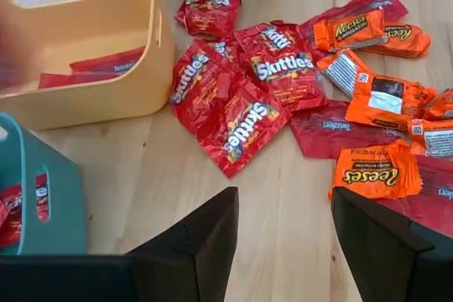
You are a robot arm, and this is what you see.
How far must the arm move sideways so the gripper is aligned with the orange bin near x=82, y=29?
22.4 cm left

How far in front of the tool tip does the orange packet near x=377, y=171 sit along the approach axis, ignoring sideways offset?
11.3 cm

Left or right of the gripper: the blue bin near x=24, y=158?
left

In image space from the wrist cam, does the gripper go up or down toward the orange bin near x=82, y=29?
up

In which direction and by how much should the end effector translate sideways to align with the orange packet near x=377, y=171?
8.5 cm right

Along the hand's up/down axis, how far is the orange candy near x=355, y=32 from the gripper's pointing line?
7.7 cm up

